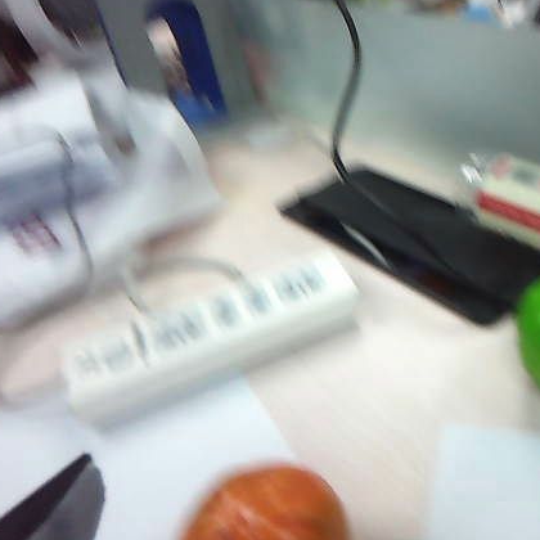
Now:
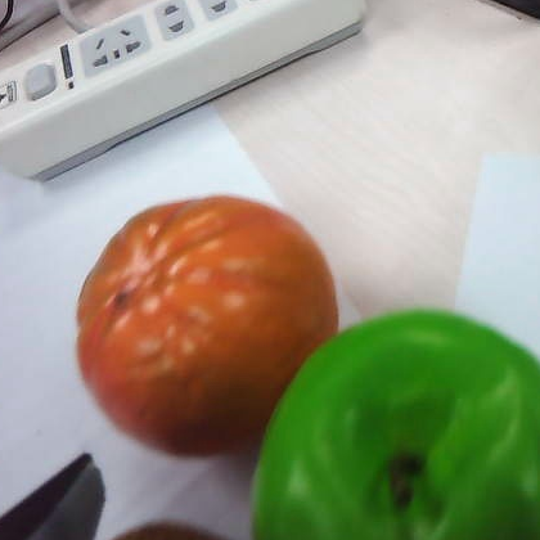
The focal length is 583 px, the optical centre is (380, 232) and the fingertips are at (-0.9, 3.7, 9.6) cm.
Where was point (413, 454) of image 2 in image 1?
out of view
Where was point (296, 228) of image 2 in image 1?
[328, 486]
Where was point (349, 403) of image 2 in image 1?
out of view
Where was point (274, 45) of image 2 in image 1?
[296, 335]
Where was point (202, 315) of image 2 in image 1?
out of view
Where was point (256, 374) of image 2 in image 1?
out of view
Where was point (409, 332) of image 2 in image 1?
out of view
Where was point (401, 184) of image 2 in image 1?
[385, 445]
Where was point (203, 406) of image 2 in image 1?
out of view
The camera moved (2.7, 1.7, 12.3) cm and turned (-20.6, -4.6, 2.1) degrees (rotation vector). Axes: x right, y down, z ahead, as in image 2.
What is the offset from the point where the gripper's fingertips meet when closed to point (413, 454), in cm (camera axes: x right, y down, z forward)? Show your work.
Same point in image 1: out of view, so can't triangulate
Depth ≈ 12.3 cm
Right of the camera = (x - centre x) × depth / focal length = (413 - 380) × 12.3 / 583 = 0.7 cm
Down from the camera = (y - centre y) × depth / focal length = (454 - 232) × 12.3 / 583 = 4.7 cm
Offset = (right, down, depth) - fingertips = (0.7, 4.7, 12.3) - (-0.9, 3.7, 9.6) = (1.6, 1.0, 2.7) cm
Would closing now pinch that exact spot? no
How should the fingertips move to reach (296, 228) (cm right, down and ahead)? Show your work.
Same point in image 1: (328, 486)
Lens distortion: small
Corrected for the turn = (328, 486) rotated by (20.6, 4.6, -2.1) degrees = (383, 262)
Parallax in x = 383 - 296 = 87 px
Pixels from centre = 383 - 380 = 3 px
Depth = (focal length × move right - pixels from centre × move ahead) / parallax = (583 × 2.7 - 3 × 12.3) / 87 = (1574.1 - 36.9) / 87 = 1537.2 / 87 = 17.7 cm
Right of the camera = (x - centre x) × depth / focal length = (296 - 380) × 17.7 / 583 = -2.6 cm
Down from the camera = (y - centre y) × depth / focal length = (228 - 232) × 17.7 / 583 = -0.1 cm
Offset = (right, down, depth) - fingertips = (-2.6, -0.1, 17.7) - (-0.9, 3.7, 9.6) = (-1.7, -3.8, 8.1) cm
Would closing now pinch that exact spot? no
